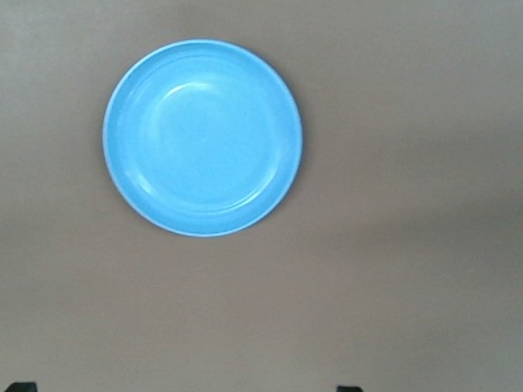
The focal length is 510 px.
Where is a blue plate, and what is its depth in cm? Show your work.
Location: (202, 128)
Opposite edges: (103, 138), (301, 138)
Span in pixels = 301 − 103 = 198 px
Real span ≈ 20.0 cm
Distance = focal length × real span ÷ span in pixels = 510 × 20.0 ÷ 198 = 51.5 cm
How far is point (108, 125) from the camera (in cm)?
50.8
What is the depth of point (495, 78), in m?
0.494
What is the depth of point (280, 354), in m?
0.594
